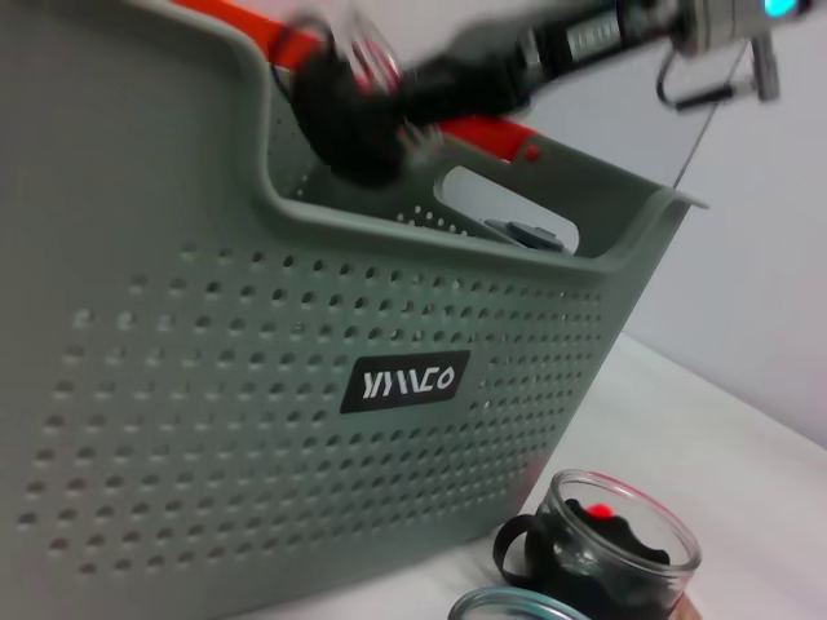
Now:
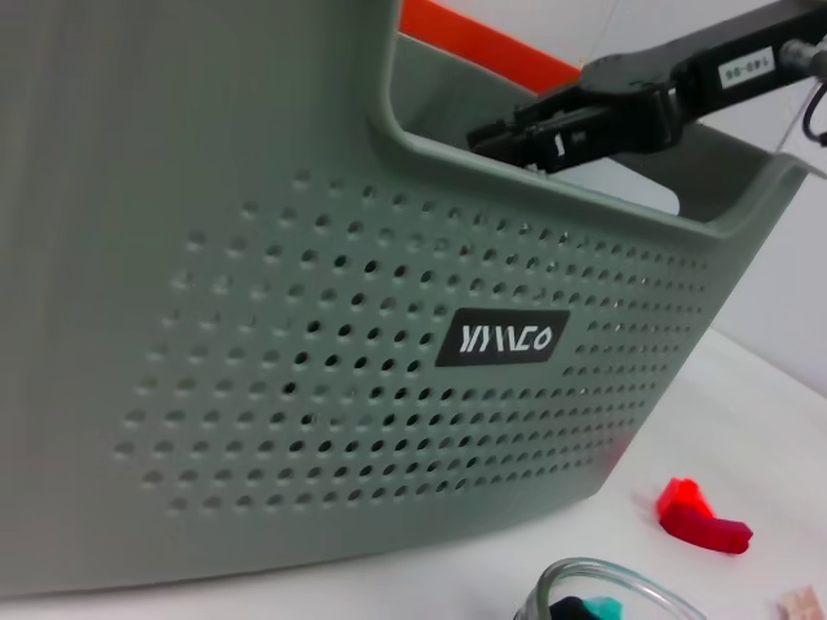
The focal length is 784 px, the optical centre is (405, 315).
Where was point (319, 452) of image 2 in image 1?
[229, 506]
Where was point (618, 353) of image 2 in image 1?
[522, 384]
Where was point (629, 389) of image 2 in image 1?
[538, 416]
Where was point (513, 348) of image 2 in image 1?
[417, 389]
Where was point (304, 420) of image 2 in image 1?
[211, 477]
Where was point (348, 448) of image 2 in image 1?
[258, 500]
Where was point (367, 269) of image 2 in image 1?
[263, 329]
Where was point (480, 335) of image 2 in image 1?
[382, 380]
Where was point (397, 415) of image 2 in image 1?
[306, 463]
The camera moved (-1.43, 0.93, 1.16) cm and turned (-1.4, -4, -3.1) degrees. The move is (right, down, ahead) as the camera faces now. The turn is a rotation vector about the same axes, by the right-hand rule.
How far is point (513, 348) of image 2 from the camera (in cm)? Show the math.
In image 1: (417, 389)
Lens distortion: small
Without the rotation = (417, 389) rotated by (1.4, 4, 3.1) degrees = (468, 372)
Parallax in x = 468 - 513 = -45 px
Pixels from centre = 468 - 405 = 63 px
Depth = (focal length * move right - pixels from centre * move ahead) / parallax = (784 * (-1.43) - 63 * 1.16) / (-45) = (-1121.12 - 73.08) / (-45) = -1194.2 / (-45) = 26.5 cm
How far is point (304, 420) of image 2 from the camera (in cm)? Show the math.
In image 1: (211, 477)
Lens distortion: small
Without the rotation = (211, 477) rotated by (1.4, 4, 3.1) degrees = (261, 446)
Parallax in x = 261 - 304 = -43 px
Pixels from centre = 261 - 405 = -144 px
Depth = (focal length * move right - pixels from centre * move ahead) / parallax = (784 * (-1.43) - (-144) * 1.16) / (-43) = (-1121.12 - (-167.04)) / (-43) = -954.08 / (-43) = 22.2 cm
